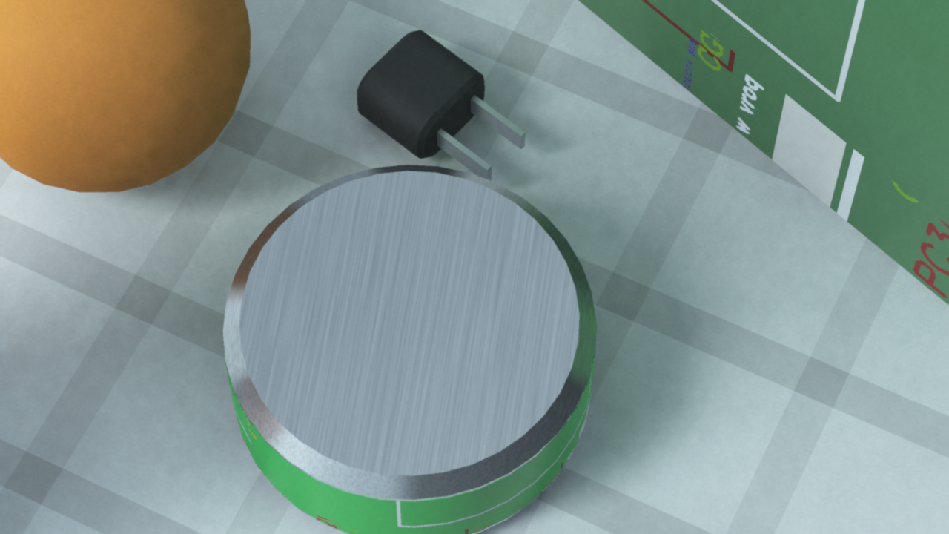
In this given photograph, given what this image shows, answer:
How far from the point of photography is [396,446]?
1.851 feet

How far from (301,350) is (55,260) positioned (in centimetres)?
8.3

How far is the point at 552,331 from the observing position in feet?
1.894

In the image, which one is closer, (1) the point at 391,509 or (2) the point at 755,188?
(1) the point at 391,509

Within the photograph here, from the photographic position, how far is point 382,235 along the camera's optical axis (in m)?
0.589

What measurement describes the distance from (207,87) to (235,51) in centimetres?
1.3

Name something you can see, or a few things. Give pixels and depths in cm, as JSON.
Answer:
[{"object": "can", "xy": [411, 351], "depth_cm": 57.5}]

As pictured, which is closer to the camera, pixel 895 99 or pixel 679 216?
pixel 895 99

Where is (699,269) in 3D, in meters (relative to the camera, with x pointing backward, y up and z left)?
(-0.624, -0.001, -0.055)

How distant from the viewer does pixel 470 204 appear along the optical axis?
1.944ft

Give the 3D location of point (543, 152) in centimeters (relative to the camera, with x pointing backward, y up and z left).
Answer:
(-64.0, 2.9, -1.7)

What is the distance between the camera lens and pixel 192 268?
62.4cm

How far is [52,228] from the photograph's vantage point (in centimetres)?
62.9

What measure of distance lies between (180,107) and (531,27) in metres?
0.108

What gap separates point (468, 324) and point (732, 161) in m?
0.097

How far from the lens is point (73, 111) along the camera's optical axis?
584 millimetres

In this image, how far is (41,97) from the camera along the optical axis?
58.3 cm
